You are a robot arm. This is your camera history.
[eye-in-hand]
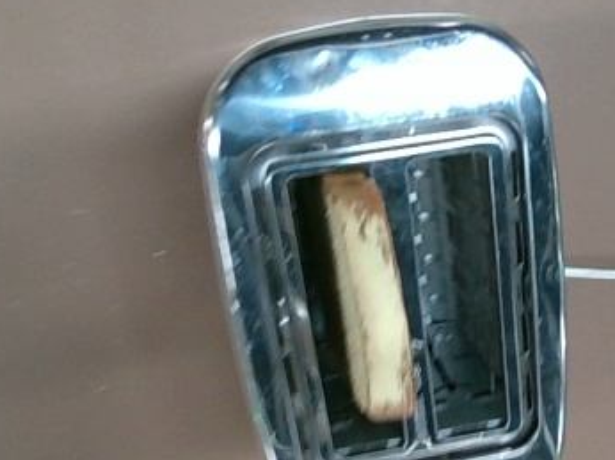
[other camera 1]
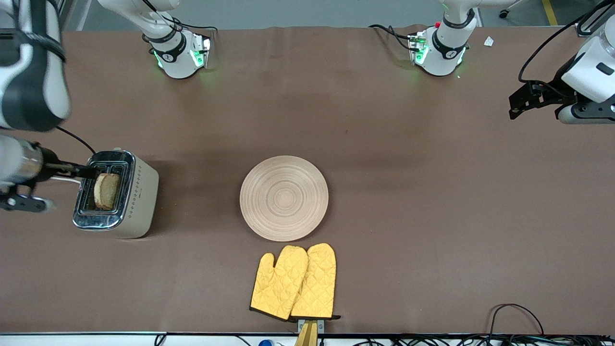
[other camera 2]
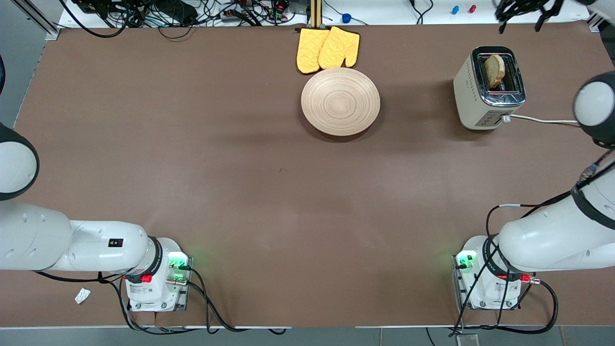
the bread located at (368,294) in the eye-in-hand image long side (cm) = 11.2
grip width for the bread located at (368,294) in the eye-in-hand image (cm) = 2.9
